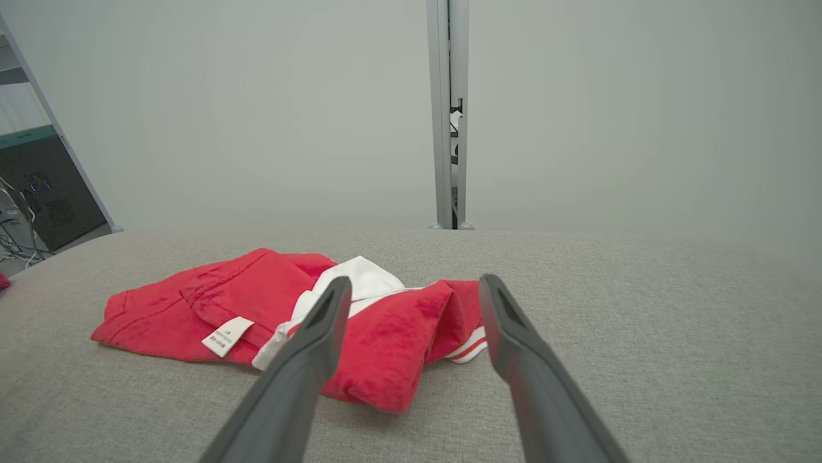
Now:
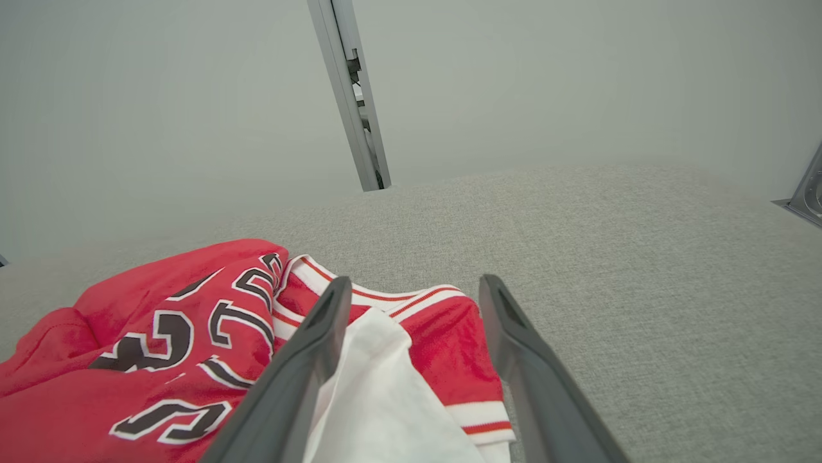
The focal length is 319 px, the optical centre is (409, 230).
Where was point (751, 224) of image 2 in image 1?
out of view
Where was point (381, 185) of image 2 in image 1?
[455, 221]
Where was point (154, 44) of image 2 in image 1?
[290, 67]
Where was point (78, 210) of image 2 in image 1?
[186, 192]
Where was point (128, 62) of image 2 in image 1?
[264, 78]
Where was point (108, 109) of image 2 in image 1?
[237, 114]
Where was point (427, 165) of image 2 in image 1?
[503, 211]
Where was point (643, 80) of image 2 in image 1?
[742, 167]
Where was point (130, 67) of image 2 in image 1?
[265, 83]
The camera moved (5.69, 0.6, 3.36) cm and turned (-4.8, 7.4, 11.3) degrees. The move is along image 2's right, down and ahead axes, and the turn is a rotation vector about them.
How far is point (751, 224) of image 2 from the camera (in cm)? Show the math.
In image 1: out of view, so can't triangulate
Estimated depth ≈ 24.3 cm
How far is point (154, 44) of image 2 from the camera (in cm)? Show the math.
In image 1: (290, 67)
Lens distortion: too large to triangulate
Estimated depth ≈ 50.3 cm
